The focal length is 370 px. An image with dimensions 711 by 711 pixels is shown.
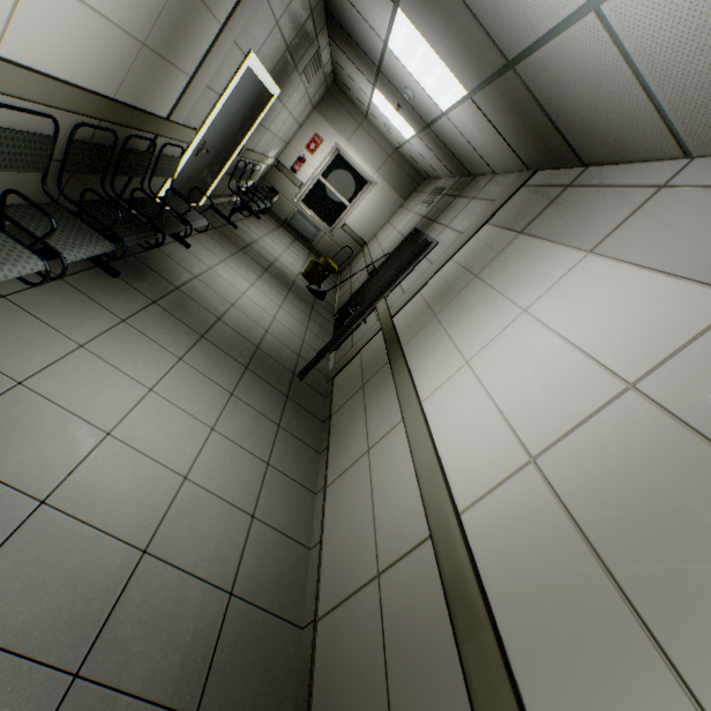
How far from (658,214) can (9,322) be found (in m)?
3.74

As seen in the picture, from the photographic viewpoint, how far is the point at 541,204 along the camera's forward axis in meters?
3.17

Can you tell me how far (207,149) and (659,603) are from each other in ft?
19.0

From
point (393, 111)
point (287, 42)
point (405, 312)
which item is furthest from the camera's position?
point (393, 111)

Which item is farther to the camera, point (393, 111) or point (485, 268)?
point (393, 111)

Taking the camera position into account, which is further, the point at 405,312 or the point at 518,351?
the point at 405,312

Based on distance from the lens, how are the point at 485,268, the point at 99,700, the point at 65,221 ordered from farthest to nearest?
the point at 485,268 → the point at 65,221 → the point at 99,700

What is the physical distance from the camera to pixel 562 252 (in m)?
2.47

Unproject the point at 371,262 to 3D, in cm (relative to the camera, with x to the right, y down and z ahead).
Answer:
(32, -189, 747)

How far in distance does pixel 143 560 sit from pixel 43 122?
2678mm

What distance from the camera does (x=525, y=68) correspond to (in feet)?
8.35

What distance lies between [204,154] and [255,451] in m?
4.11

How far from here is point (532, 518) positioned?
1472 millimetres

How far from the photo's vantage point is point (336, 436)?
348 cm

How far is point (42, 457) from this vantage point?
5.94 ft

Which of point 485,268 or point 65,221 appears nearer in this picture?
point 65,221

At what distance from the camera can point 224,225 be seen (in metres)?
6.35

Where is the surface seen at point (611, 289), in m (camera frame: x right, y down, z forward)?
(1.34, -0.35, 1.91)

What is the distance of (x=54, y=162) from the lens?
266 centimetres

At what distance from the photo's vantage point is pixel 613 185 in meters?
2.50

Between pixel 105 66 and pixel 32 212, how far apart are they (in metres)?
1.09

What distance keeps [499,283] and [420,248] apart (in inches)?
39.6

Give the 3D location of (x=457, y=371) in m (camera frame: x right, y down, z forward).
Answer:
(0.71, 0.11, 2.57)
